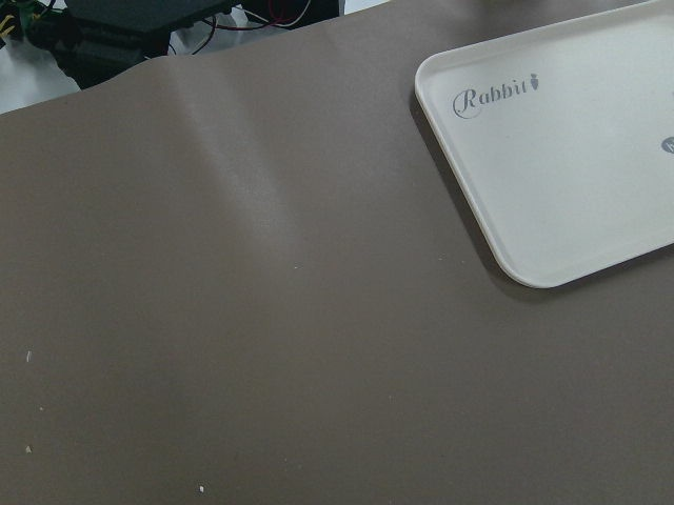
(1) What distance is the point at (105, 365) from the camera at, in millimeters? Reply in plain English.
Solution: The distance between the lens and the point at (105, 365) is 331 mm.
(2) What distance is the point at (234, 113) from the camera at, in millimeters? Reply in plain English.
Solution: The distance between the lens and the point at (234, 113) is 404 mm.
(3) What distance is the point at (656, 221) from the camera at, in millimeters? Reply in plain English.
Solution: The distance between the lens and the point at (656, 221) is 393 mm.
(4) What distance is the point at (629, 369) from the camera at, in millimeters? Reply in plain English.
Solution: The distance between the lens and the point at (629, 369) is 352 mm.
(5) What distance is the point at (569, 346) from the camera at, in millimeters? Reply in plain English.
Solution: The distance between the lens and the point at (569, 346) is 355 mm.
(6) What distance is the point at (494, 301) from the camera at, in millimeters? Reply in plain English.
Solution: The distance between the lens and the point at (494, 301) is 363 mm.
